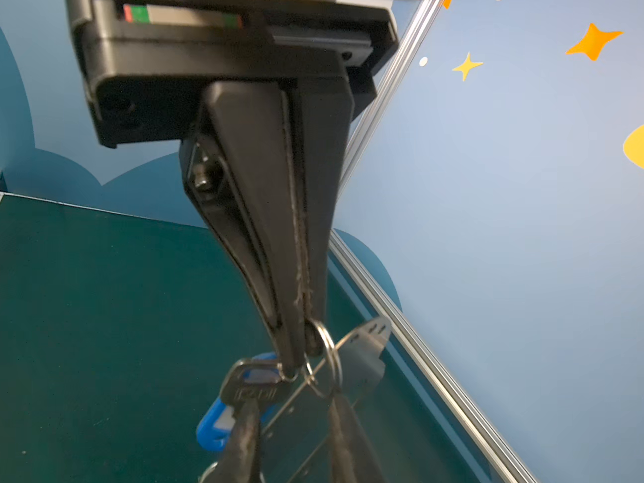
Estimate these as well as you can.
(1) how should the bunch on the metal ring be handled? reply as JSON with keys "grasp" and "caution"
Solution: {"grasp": "pinch the ring firmly and lift slowly", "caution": "hanging pieces can swing or snag, so avoid jerky moves"}
(2) How far is the spot at 9,38 beyond the spot at 306,219 as seen from the camera, in mm?
Solution: 392
(3) What depth does the camera see the spot at 451,458 at, in mm?
Solution: 591
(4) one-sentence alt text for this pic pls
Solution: Black gripper fingers meet at a metal ring with items hanging from it, above a dark green surface.
(5) I want to know how far the green mat at pixel 68,336 is from the camera. Give it in mm.
Solution: 403
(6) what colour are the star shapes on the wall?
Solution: orange and yellow
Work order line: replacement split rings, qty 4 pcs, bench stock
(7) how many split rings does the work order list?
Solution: The work order lists 4 pcs.
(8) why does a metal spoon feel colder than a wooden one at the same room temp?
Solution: Metal conducts heat away from your hand faster than wood does.
(9) is the camera less than 200 mm away from the spot at 138,398
(yes/no)
Solution: No
